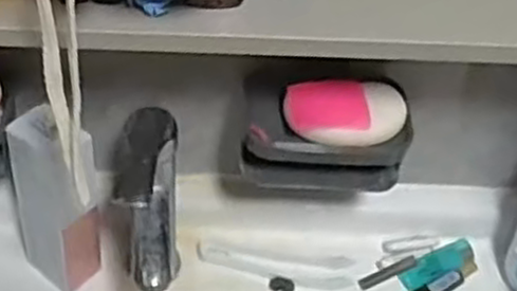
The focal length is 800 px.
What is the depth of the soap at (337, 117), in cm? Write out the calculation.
Edges: (283, 113), (407, 113)
Actual size ~ 9.8 cm
Apparent size = 407 - 283 = 124 px
Distance = focal length * actual size / apparent size = 800 * 9.8 / 124 = 63.2 cm
